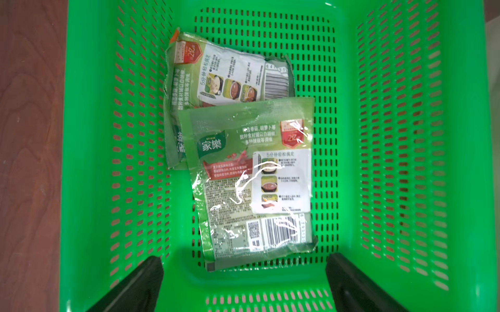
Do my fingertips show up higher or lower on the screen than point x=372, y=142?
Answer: The fingertips are lower in the photo.
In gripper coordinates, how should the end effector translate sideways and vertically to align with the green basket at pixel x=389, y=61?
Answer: Shift 0.139 m right and 0.092 m up.
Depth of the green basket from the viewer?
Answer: The depth is 0.170 m.
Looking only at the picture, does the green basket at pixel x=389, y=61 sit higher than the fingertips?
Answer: Yes.
